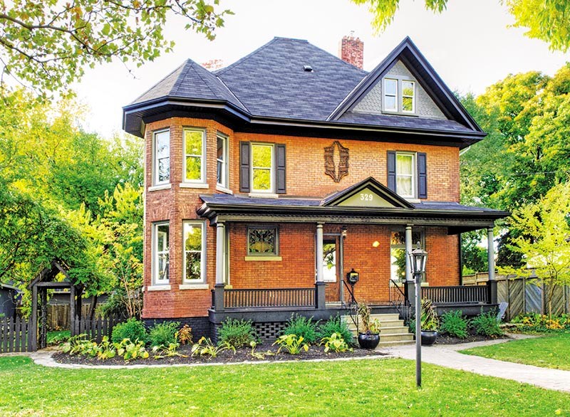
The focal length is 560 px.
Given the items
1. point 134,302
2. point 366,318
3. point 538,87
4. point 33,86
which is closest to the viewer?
point 33,86

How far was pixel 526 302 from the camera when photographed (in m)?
21.0

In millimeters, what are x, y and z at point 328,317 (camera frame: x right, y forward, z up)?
(1228, 15750, -3065)

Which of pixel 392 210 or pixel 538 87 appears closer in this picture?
pixel 392 210

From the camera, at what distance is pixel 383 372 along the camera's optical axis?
10586mm

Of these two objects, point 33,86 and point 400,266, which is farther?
point 400,266

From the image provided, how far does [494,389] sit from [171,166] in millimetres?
10777

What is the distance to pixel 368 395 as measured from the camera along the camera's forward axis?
8.75m

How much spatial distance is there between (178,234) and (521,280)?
1299cm

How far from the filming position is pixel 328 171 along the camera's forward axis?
61.0 ft

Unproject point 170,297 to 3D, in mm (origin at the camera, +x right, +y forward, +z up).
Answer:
(-3269, 16062, -2556)

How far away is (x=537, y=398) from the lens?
8.60m

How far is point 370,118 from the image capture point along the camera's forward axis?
19.0 metres

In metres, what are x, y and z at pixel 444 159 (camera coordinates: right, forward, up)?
(5.62, 19.84, 1.72)

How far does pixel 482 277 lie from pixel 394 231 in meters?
12.3

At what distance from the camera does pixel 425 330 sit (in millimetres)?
14977

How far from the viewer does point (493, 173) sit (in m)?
31.2

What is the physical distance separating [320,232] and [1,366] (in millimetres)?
8903

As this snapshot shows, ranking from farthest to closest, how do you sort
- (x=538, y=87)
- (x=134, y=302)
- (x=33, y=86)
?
(x=538, y=87) > (x=134, y=302) > (x=33, y=86)

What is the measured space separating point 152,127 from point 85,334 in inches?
248

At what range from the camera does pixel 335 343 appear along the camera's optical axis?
13.9 meters

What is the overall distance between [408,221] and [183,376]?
30.0 ft

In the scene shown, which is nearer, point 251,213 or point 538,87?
point 251,213
